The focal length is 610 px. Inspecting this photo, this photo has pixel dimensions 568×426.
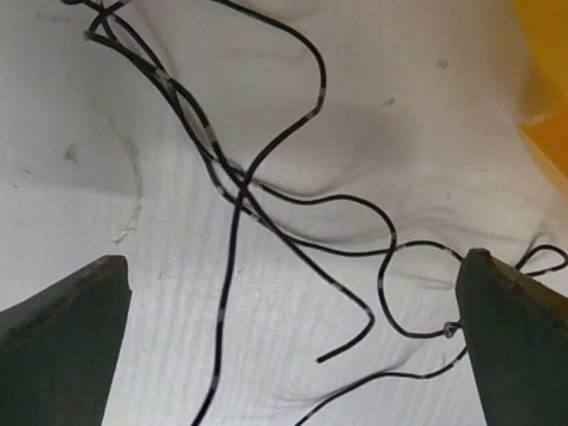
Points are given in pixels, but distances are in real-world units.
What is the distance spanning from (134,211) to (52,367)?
7.6 centimetres

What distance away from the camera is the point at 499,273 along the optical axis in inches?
4.83

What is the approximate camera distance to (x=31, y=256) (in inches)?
7.10

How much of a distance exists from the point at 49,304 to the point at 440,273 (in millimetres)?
128

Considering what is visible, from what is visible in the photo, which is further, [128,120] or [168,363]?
[168,363]

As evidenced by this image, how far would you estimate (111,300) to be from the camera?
136 mm

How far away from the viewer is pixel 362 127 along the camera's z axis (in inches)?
6.53

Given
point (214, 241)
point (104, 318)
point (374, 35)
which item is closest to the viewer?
point (104, 318)

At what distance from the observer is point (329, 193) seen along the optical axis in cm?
17.7

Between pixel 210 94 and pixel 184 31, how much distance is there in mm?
18

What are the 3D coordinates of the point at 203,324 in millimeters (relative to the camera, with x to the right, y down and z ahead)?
(-27, 36, 200)

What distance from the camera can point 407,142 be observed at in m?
0.170

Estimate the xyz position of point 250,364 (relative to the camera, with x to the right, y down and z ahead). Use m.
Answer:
(-0.012, 0.052, 0.212)

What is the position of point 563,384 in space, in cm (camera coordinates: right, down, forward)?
(4.2, 2.6, 9.1)

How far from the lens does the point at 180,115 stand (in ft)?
0.524

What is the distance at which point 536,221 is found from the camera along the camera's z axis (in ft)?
0.618

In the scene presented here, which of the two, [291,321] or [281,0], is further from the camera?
[291,321]

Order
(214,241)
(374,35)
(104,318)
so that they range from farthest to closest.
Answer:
(214,241)
(374,35)
(104,318)

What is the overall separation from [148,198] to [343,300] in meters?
0.071

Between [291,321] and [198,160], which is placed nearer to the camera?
[198,160]

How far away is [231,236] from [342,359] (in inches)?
2.56

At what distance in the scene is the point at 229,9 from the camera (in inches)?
5.73

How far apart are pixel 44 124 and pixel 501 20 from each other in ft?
0.400
